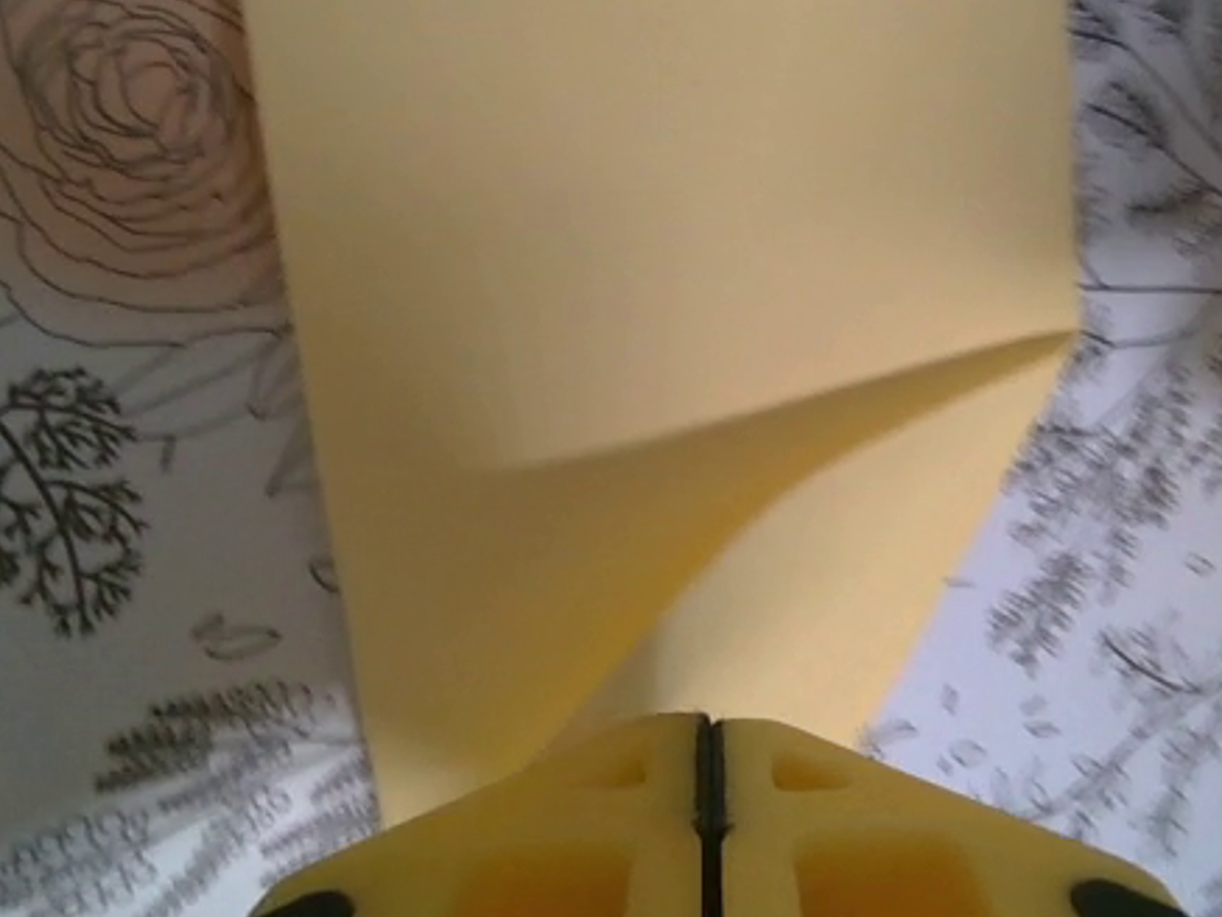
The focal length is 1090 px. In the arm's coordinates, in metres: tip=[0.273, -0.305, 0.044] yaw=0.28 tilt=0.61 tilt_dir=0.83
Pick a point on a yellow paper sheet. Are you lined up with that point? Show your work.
Yellow paper sheet: pixel (652, 6)
Spot straight below the gripper: (578, 659)
Error right in the picture ≈ 0.010 m
Error up in the picture ≈ 0.068 m
Picture right, in the arm's axes = (cos(yaw), sin(yaw)) = (cos(0.28), sin(0.28)) = (0.961, 0.276)
Picture up, in the arm's axes = (-sin(yaw), cos(yaw)) = (-0.276, 0.961)
Move = error right × picture right + error up × picture up = 0.010 × (0.961, 0.276) + 0.068 × (-0.276, 0.961) = (-0.009, 0.068) m
Goal = tip + move = (0.273, -0.305) + (-0.009, 0.068) = (0.264, -0.237) m
Length of the move = √((-0.009)² + 0.068²) = 0.069 m
Lined up (within 0.02 m)? 0.069 ≥ 0.02, so no
